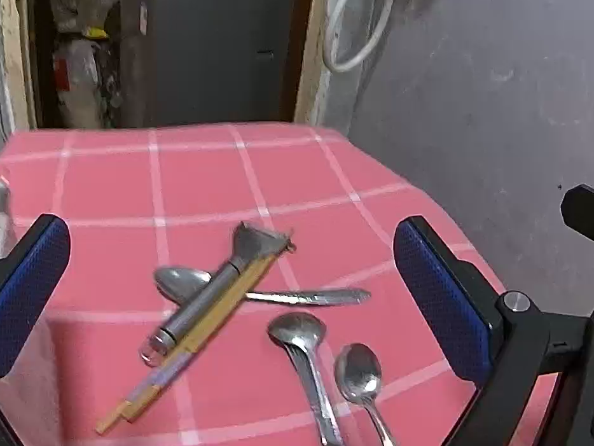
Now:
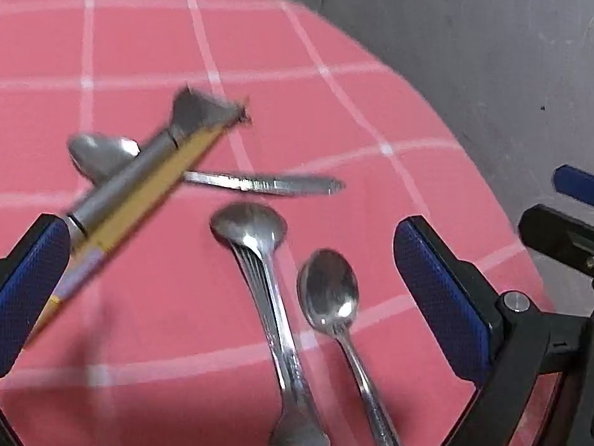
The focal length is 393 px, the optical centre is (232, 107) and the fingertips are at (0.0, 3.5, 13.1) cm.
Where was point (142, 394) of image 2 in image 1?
out of view
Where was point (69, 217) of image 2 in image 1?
[162, 329]
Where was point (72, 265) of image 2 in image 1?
[166, 364]
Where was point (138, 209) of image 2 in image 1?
[214, 322]
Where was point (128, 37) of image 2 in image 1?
[189, 178]
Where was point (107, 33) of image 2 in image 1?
[172, 175]
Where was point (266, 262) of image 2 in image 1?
[310, 355]
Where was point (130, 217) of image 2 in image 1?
[207, 328]
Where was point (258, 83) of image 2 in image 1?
[300, 214]
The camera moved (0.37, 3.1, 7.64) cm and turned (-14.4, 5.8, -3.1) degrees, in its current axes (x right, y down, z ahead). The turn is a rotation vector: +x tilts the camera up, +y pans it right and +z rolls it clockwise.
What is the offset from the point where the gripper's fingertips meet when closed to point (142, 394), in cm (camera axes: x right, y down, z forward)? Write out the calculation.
In image 1: out of view, so can't triangulate
Estimated depth ≈ 13.2 cm
Right of the camera ≈ -3.9 cm
Down from the camera ≈ 12.3 cm
From the fingertips = (right, down, depth) - fingertips = (-3.9, 12.3, 13.2) - (0.0, 3.5, 13.1) = (-3.9, 8.8, 0.1) cm
Between the fingers? no
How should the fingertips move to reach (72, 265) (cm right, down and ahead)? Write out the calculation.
In image 1: (166, 364)
Lens distortion: too large to triangulate
Estimated depth ≈ 17.1 cm
Right of the camera ≈ -7.9 cm
Down from the camera ≈ 7.8 cm
From the fingertips = (right, down, depth) - fingertips = (-7.9, 7.8, 17.1) - (0.0, 3.5, 13.1) = (-7.9, 4.3, 4.0) cm
Between the fingers? no
